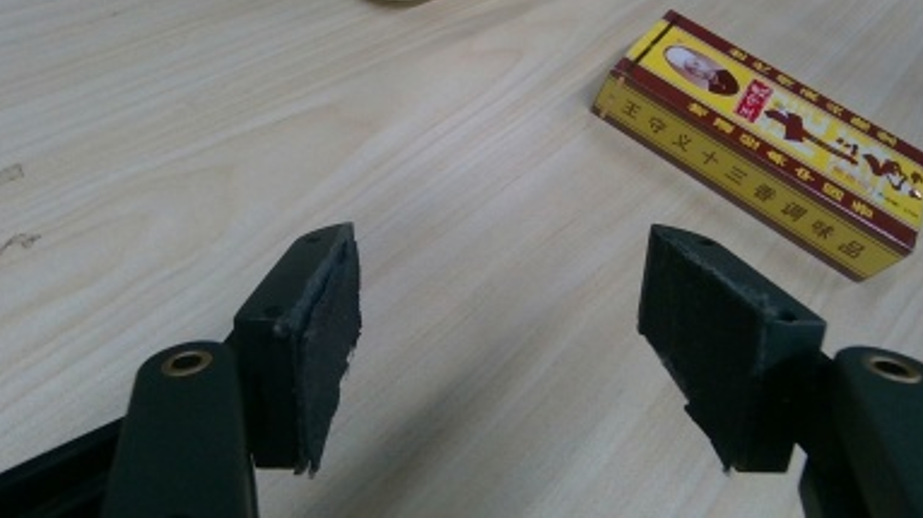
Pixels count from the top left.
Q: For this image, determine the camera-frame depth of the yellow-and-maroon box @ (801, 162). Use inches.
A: Roughly 7.3 inches.
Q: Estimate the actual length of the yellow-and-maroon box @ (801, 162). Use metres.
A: Roughly 0.116 metres.
